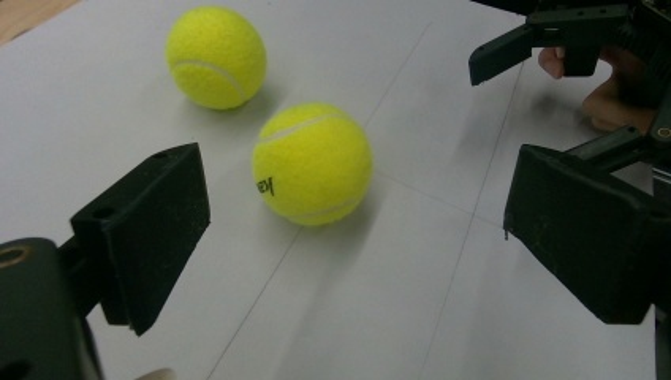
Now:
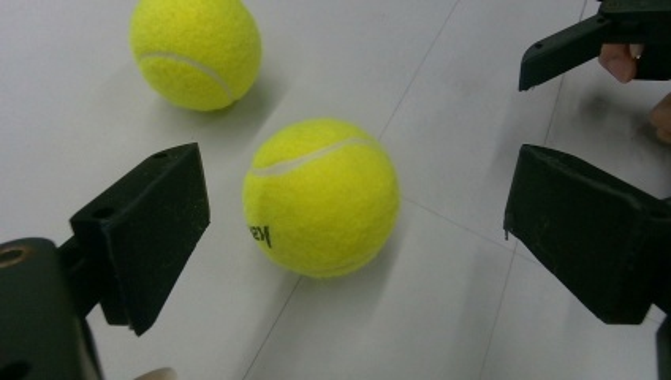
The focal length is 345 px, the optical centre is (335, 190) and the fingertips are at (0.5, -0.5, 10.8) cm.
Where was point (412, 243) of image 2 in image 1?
[388, 207]
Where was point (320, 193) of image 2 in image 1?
[309, 149]
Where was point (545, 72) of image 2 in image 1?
[490, 69]
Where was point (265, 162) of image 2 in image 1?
[268, 132]
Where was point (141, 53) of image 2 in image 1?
[175, 62]
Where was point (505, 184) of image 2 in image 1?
[467, 165]
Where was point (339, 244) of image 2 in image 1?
[324, 188]
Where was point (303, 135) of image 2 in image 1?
[297, 111]
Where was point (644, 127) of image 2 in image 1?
[584, 119]
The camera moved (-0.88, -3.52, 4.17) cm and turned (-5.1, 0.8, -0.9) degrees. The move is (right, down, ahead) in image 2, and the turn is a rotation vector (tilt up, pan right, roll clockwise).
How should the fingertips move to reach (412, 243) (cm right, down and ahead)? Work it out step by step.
In image 1: (388, 207)
Lens distortion: small
Corrected for the turn = (388, 207) rotated by (5.1, -0.8, 0.9) degrees = (383, 177)
Parallax in y = 177 - 243 = -66 px
Pixels from centre = 177 - 190 = -13 px
Depth = (focal length × move down - pixels from centre × move ahead) / parallax = (345 × (-3.52) - (-13) × 4.17) / (-66) = (-1214.4 - (-54.21)) / (-66) = -1160.19 / (-66) = 17.6 cm
Right of the camera = (x - centre x) × depth / focal length = (412 - 335) × 17.6 / 345 = 3.9 cm
Down from the camera = (y - centre y) × depth / focal length = (243 - 190) × 17.6 / 345 = 2.7 cm
Offset = (right, down, depth) - fingertips = (3.9, 2.7, 17.6) - (0.5, -0.5, 10.8) = (3.4, 3.2, 6.8) cm
Is that point where the fingertips would close? no
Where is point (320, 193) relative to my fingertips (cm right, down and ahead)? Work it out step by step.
In image 1: (309, 149)
Lens distortion: small
Corrected for the turn = (309, 149) rotated by (5.1, -0.8, 0.9) degrees = (305, 117)
Parallax in y = 117 - 193 = -76 px
Pixels from centre = 117 - 190 = -73 px
Depth = (focal length × move down - pixels from centre × move ahead) / parallax = (345 × (-3.52) - (-73) × 4.17) / (-76) = (-1214.4 - (-304.41)) / (-76) = -909.99 / (-76) = 12.0 cm
Right of the camera = (x - centre x) × depth / focal length = (320 - 335) × 12.0 / 345 = -0.5 cm
Down from the camera = (y - centre y) × depth / focal length = (193 - 190) × 12.0 / 345 = 0.1 cm
Offset = (right, down, depth) - fingertips = (-0.5, 0.1, 12.0) - (0.5, -0.5, 10.8) = (-1.0, 0.6, 1.2) cm
Is that point where the fingertips would close? maybe
